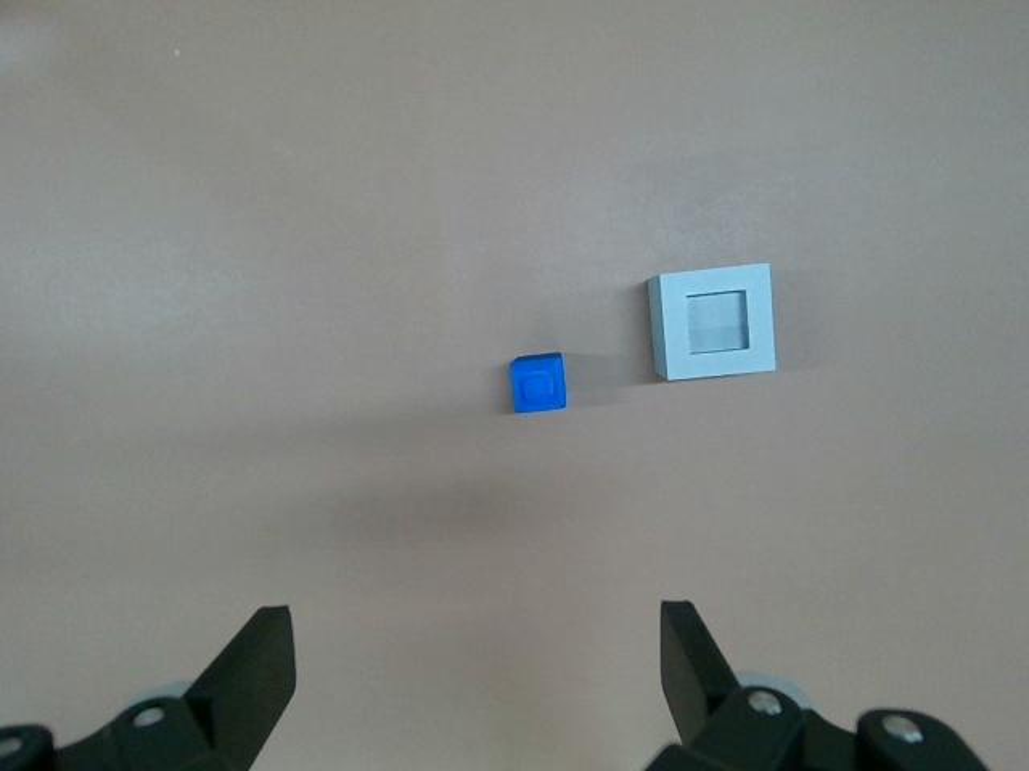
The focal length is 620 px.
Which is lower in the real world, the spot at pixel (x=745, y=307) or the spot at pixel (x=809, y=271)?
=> Of the spot at pixel (x=745, y=307) and the spot at pixel (x=809, y=271), the spot at pixel (x=809, y=271) is lower.
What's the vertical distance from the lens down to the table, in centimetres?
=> The camera is 61.2 cm above the table.
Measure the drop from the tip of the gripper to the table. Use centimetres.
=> The tool tip's height over the table is 46.6 cm.
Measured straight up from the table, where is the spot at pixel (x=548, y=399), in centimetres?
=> The spot at pixel (x=548, y=399) is 7.6 cm above the table.
